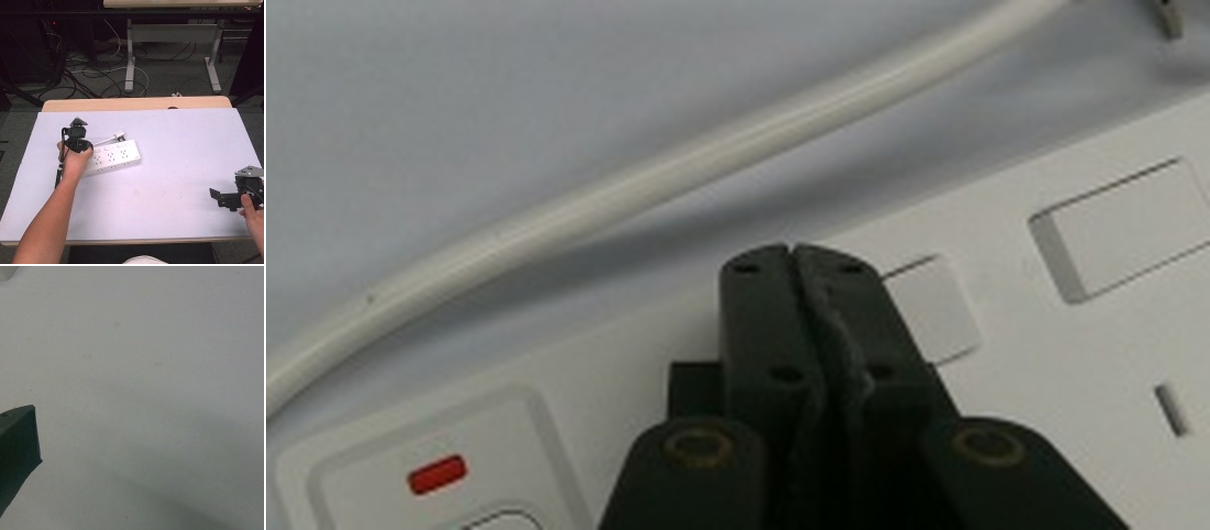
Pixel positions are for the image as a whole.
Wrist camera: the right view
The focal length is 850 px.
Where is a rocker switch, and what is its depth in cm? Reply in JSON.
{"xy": [938, 310], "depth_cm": 11.6}
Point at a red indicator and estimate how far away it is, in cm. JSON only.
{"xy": [435, 473], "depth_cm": 10.0}
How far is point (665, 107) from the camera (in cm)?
14.2
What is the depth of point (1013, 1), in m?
0.13
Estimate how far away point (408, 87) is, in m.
0.14
